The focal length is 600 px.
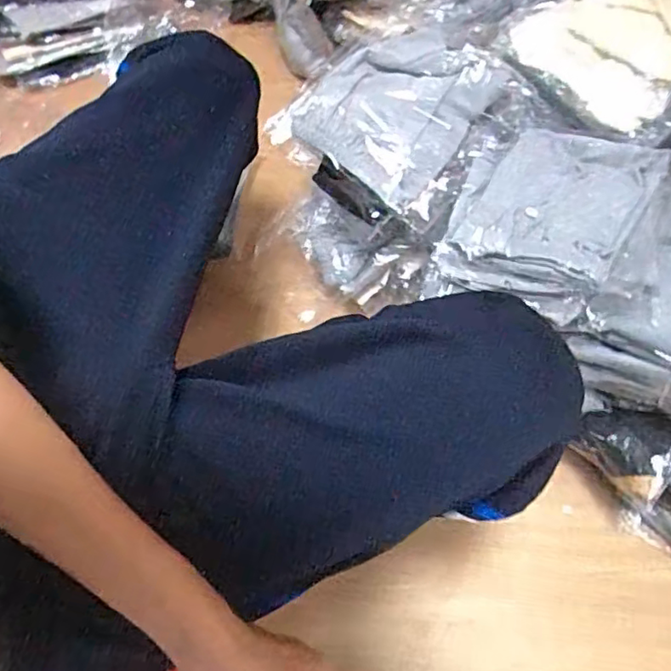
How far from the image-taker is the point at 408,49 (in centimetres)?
75.0

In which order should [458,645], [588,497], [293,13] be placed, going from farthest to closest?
[293,13] > [588,497] > [458,645]

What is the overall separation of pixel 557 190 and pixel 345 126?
267mm

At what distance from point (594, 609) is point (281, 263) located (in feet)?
2.071

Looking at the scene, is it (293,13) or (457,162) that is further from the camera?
(293,13)

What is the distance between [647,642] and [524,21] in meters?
0.799

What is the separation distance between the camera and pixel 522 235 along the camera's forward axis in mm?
645

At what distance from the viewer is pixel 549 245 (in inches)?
24.64

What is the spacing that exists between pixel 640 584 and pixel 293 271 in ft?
2.068

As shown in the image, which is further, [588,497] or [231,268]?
[231,268]

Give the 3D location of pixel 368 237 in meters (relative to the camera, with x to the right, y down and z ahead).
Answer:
(0.047, -0.138, 0.835)

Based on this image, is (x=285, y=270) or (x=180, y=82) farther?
(x=285, y=270)

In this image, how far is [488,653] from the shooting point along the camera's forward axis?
704mm

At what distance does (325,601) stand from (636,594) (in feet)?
1.239

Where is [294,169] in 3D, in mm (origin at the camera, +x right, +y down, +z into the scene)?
(-72, -298, 1069)

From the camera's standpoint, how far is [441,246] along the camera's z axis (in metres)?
0.681

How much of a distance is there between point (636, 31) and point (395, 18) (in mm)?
320

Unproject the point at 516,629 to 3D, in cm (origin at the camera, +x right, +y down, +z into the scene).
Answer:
(21.5, 34.6, 71.7)

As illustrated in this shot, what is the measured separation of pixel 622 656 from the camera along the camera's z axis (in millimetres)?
700

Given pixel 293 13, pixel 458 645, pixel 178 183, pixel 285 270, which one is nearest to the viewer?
pixel 178 183

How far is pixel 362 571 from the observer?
2.460 feet

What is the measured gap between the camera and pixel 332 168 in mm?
747

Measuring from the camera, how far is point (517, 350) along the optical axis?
380 millimetres
